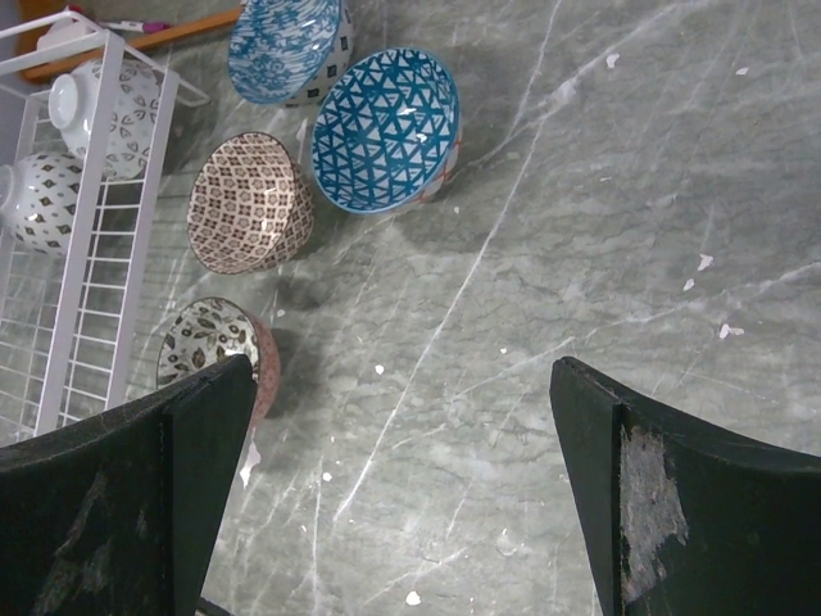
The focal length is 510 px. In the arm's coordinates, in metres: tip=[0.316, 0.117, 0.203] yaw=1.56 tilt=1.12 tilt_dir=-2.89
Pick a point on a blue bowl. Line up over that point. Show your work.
Blue bowl: pixel (284, 39)
Going straight down, the gripper lands at: (562, 377)
Gap right in the picture ≈ -0.223 m
Gap up in the picture ≈ 0.298 m
Picture right, in the arm's axes = (cos(yaw), sin(yaw)) = (cos(1.56), sin(1.56)) = (0.011, 1.000)
Picture up, in the arm's axes = (-sin(yaw), cos(yaw)) = (-1.000, 0.011)
Move = gap right × picture right + gap up × picture up = -0.223 × (0.011, 1.000) + 0.298 × (-1.000, 0.011) = (-0.300, -0.220) m
New position = tip + move = (0.316, 0.117) + (-0.300, -0.220) = (0.016, -0.103) m
Distance to move = √((-0.300)² + (-0.220)²) = 0.372 m
Lined up already (within 0.02 m)? 0.372 ≥ 0.02, so no
